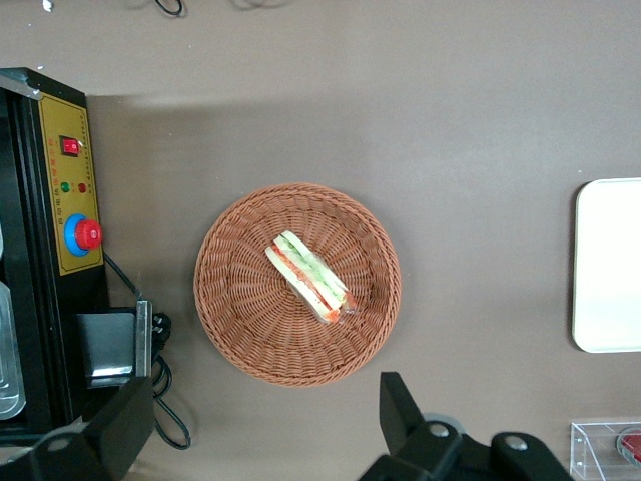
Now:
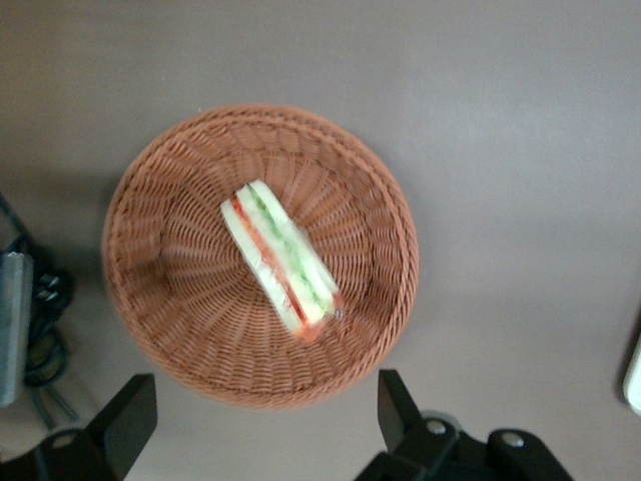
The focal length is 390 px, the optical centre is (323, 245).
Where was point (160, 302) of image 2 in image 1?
[231, 323]
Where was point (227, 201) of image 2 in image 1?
[269, 247]
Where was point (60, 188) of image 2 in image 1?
[157, 258]
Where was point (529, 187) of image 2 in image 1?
[467, 205]
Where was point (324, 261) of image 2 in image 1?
[337, 276]
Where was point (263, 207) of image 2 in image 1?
[293, 247]
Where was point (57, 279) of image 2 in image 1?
[161, 318]
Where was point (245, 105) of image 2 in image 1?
[273, 186]
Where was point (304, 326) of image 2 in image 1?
[330, 311]
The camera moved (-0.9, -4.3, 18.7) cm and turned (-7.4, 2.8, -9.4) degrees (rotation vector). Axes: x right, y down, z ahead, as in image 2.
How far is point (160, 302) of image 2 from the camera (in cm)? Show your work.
Match in image 1: (231, 323)
Lens distortion: small
Corrected for the turn = (231, 323) rotated by (7.4, -2.8, 9.4) degrees = (205, 255)
Parallax in y = 255 - 302 = -47 px
Pixels from centre = 255 - 245 = 10 px
Depth = (focal length * move down - pixels from centre * move ahead) / parallax = (390 * (-4.3) - 10 * 18.7) / (-47) = (-1677 - 187) / (-47) = -1864 / (-47) = 39.7 cm
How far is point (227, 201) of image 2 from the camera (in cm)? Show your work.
Match in image 1: (269, 247)
Lens distortion: small
Corrected for the turn = (269, 247) rotated by (7.4, -2.8, 9.4) degrees = (253, 186)
Parallax in x = 253 - 227 = 26 px
Pixels from centre = 253 - 323 = -70 px
Depth = (focal length * move right - pixels from centre * move ahead) / parallax = (390 * (-0.9) - (-70) * 18.7) / 26 = (-351 - (-1309)) / 26 = 958 / 26 = 36.8 cm
